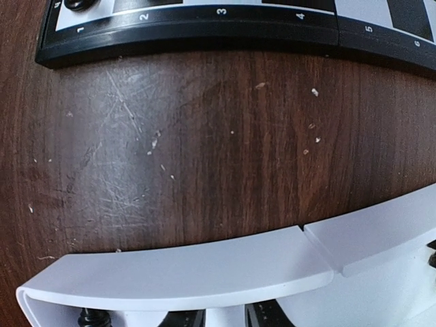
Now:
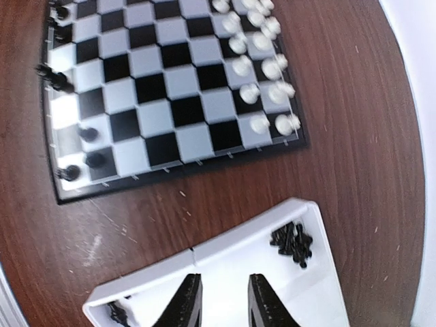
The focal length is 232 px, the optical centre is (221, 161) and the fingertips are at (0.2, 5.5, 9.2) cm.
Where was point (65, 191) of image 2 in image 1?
[57, 30]
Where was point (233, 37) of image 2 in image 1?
out of view
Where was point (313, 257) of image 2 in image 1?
out of view
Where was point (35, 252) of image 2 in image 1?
out of view
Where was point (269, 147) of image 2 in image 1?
out of view
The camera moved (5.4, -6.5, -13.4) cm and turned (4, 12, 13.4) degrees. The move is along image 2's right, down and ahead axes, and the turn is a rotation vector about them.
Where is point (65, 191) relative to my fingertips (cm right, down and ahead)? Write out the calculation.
Same point in image 1: (57, 30)
Lens distortion: noticeable, but triangulation still works here
With the camera's turn undone = (57, 30) rotated by (-4, -12, -13.4) degrees = (-53, 80)
Disparity in x = -53 - 65 = -118 px
Pixels from centre = -53 - 221 = -274 px
Depth = (focal length * move right - pixels from centre * move ahead) / disparity = (232 * 5.4 - (-274) * (-13.4)) / (-118) = (1252.8 - 3671.6) / (-118) = -2418.8 / (-118) = 20.5 cm
Right of the camera ≈ -16.5 cm
Down from the camera ≈ 3.1 cm
Offset = (right, down, depth) - fingertips = (-16.5, 3.1, 20.5) - (0.2, 5.5, 9.2) = (-16.7, -2.4, 11.3) cm
Would closing now pinch that exact spot? no
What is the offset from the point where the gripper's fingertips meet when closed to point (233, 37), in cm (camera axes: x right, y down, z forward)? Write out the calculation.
Same point in image 1: out of view, so can't triangulate
Depth ≈ 23.2 cm
Right of the camera ≈ 1.3 cm
Down from the camera ≈ -13.8 cm
Offset = (right, down, depth) - fingertips = (1.3, -13.8, 23.2) - (0.2, 5.5, 9.2) = (1.1, -19.3, 14.0) cm
Would closing now pinch that exact spot? no
